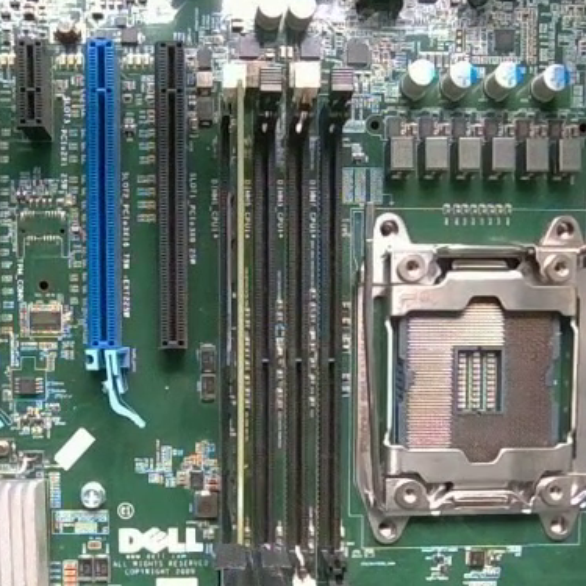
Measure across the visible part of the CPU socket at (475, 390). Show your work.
Physical size ≈ 8.4 cm
Edges: (473, 246), (477, 515)
Size in the image = √((477 - 473)² + (515 - 246)²) = 269 px
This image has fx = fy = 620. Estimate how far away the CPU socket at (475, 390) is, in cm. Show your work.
Distance = focal length · physical size / size in the image = 620 · 8.4 / 269 = 19.4 cm
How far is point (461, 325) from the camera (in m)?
0.190
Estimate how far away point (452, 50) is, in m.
0.190
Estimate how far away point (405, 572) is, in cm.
19.7
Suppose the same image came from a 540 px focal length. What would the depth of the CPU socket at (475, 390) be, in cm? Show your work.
Distance = focal length · physical size / size in the image = 540 · 8.4 / 269 = 16.9 cm
